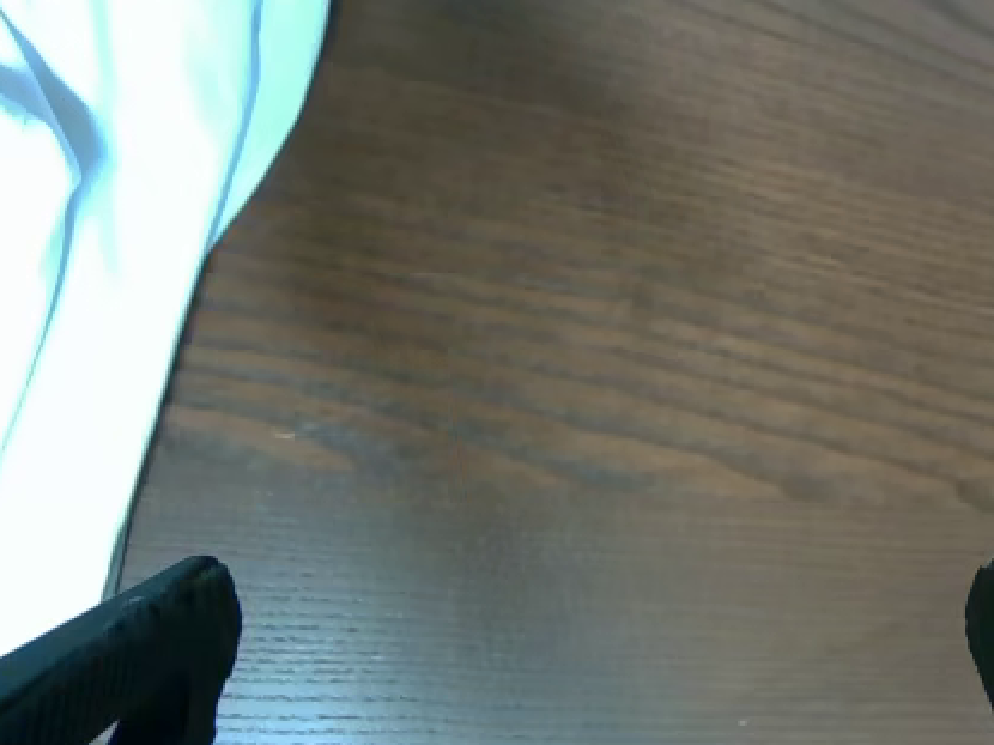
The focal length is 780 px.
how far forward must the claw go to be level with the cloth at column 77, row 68 6.3in
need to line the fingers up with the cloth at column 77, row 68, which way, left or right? Left
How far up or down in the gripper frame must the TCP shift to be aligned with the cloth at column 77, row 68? Up: 1.6in
